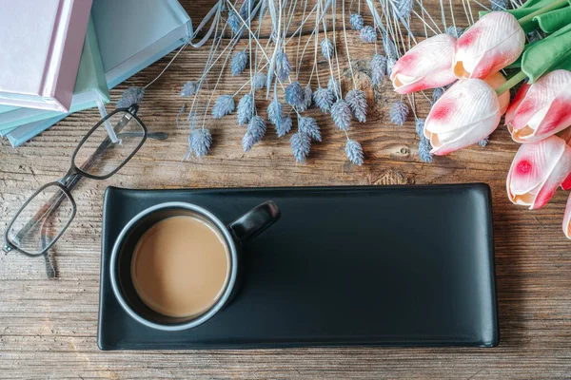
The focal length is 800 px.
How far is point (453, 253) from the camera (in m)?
0.557
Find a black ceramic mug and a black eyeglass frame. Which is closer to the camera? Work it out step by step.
Black ceramic mug: at (174, 210), depth: about 49.8 cm
Black eyeglass frame: at (72, 180), depth: about 59.0 cm
Comparison: 49.8 < 59.0
Closer to the camera: black ceramic mug
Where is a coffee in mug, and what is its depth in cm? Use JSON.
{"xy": [181, 266], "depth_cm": 51.6}
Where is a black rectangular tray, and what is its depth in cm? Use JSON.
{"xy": [334, 269], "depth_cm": 56.0}
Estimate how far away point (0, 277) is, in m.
0.590
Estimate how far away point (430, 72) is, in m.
0.518
